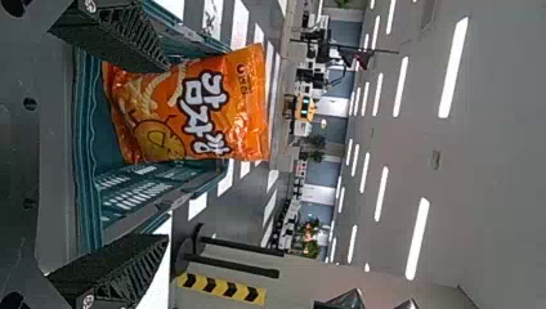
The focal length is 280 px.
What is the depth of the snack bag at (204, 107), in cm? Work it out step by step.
Physical span ≈ 21.8 cm
Opposite edges: (113, 118), (264, 101)
Span in the image = sqrt((264 - 113)^2 + (118 - 101)^2) = 152 px
Distance from the camera = focal length * physical span / span in the image = 280 * 21.8 / 152 = 40.2 cm
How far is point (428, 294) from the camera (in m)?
2.648
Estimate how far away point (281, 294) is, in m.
2.426
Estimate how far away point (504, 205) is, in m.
2.364
